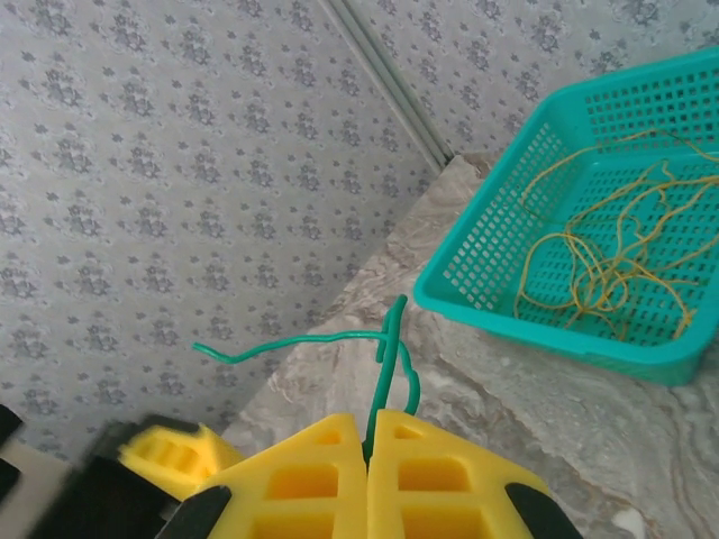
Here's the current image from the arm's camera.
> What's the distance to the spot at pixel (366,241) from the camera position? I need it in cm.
85 centimetres
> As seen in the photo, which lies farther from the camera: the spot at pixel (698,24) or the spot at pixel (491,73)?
the spot at pixel (491,73)
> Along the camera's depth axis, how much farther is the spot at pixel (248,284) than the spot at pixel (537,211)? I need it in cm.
21 centimetres
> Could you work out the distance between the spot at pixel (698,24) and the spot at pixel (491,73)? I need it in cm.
26 centimetres
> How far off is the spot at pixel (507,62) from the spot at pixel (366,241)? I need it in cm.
39 centimetres
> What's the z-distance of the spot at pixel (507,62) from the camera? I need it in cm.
62 centimetres
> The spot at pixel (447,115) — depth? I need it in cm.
80 centimetres
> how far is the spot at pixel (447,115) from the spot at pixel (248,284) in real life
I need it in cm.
47 centimetres
